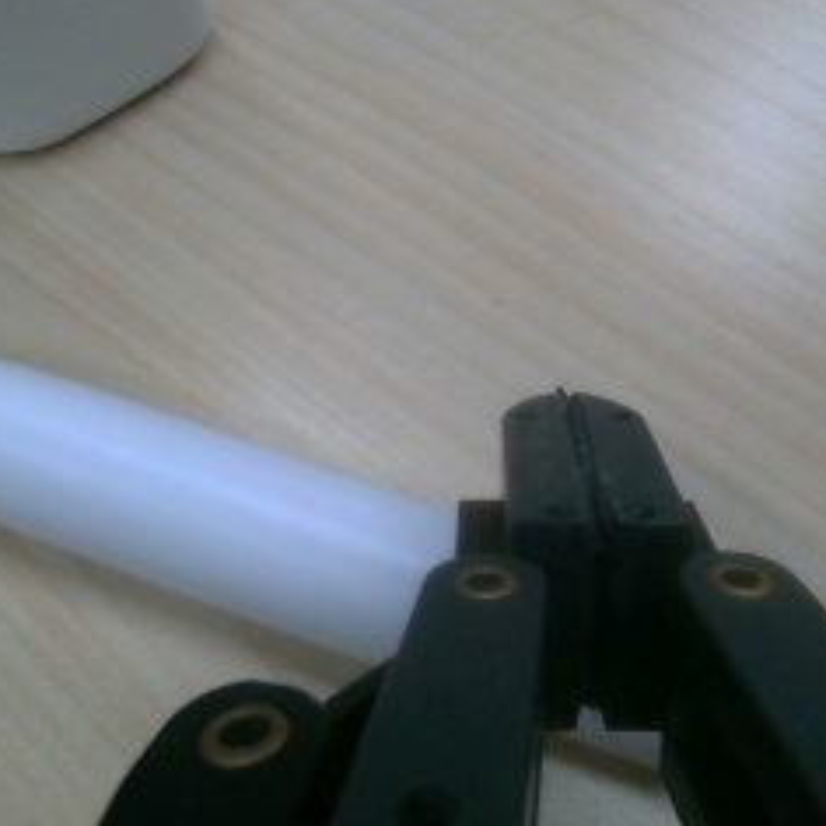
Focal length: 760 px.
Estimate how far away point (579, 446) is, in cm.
9.3
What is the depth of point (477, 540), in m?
0.083
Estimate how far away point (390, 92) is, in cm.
18.3
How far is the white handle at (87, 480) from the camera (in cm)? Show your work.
Physical span: about 2.5 cm
Opposite edges: (66, 546), (115, 397)
Span in pixels = sqrt((115 - 66)^2 + (546 - 397)^2) = 157 px
Distance = focal length * physical span / span in pixels = 760 * 2.5 / 157 = 12.1 cm
